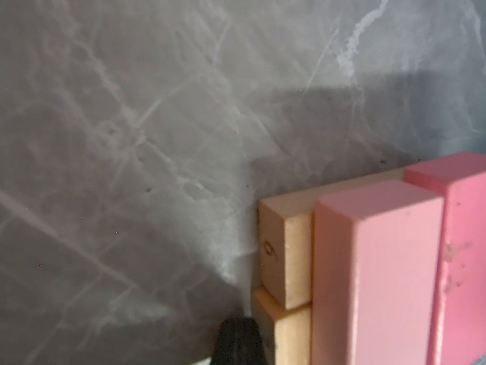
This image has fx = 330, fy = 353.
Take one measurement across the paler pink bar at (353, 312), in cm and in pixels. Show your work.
Real size ≈ 3.2 cm
Opposite edges: (312, 312), (430, 314)
Apparent size = √((430 - 312)² + (314 - 312)²) = 118 px
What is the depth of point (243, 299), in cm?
9.8
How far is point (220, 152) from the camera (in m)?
0.09
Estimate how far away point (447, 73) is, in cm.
11.7
